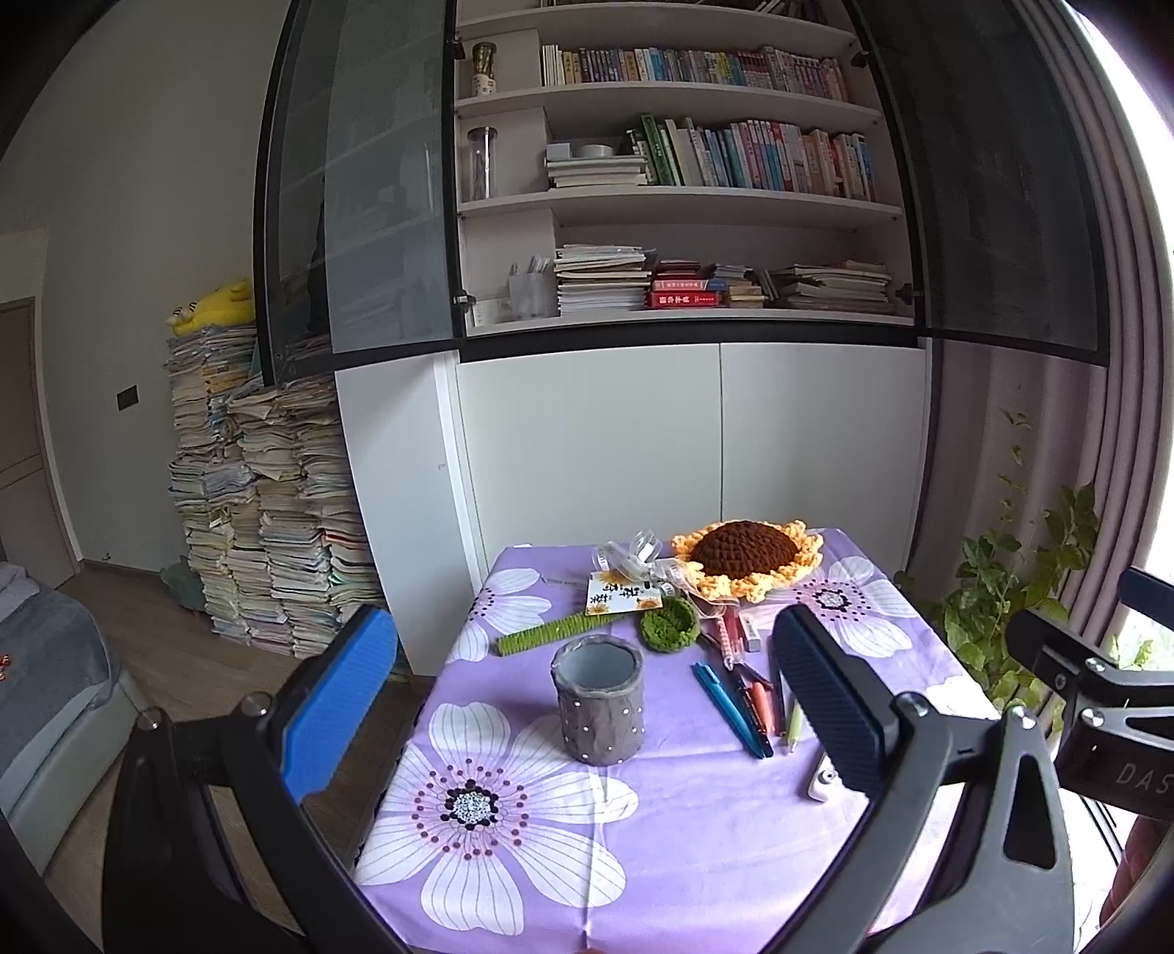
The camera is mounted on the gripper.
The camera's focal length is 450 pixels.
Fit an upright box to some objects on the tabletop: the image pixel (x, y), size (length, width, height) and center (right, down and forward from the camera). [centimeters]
1. gray cup: [598, 679]; [7.1, 6.8, 9.8]; [1.0, 19.5, 34.4] cm

